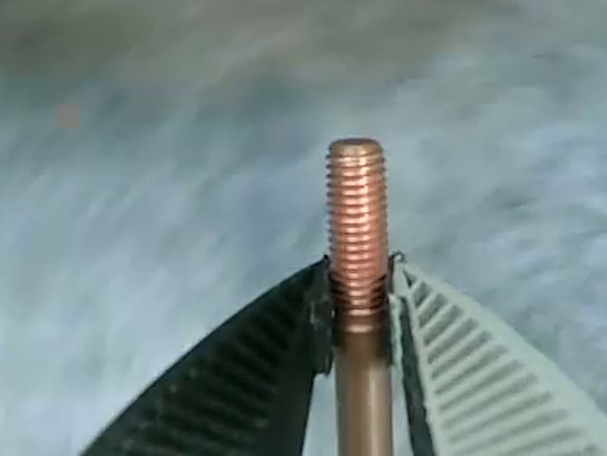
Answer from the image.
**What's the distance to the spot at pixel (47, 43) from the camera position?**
Roughly 142 millimeters.

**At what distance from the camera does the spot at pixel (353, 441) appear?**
I'd say 129 millimeters.

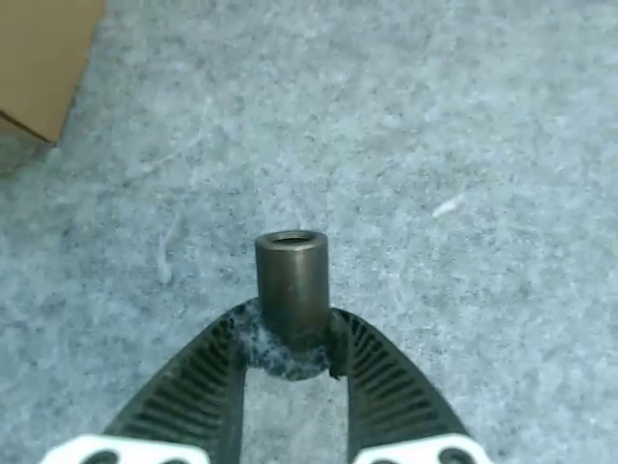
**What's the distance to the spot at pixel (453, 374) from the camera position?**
Roughly 151 millimeters.

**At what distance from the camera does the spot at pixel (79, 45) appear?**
I'd say 162 millimeters.

